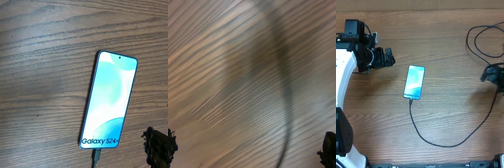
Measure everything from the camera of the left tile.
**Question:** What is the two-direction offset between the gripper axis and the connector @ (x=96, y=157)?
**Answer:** right: 4.3 centimetres and down: 16.5 centimetres

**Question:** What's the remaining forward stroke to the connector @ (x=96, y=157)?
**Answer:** 11.4 centimetres

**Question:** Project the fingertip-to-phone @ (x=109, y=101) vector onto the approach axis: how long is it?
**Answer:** 14.3 centimetres

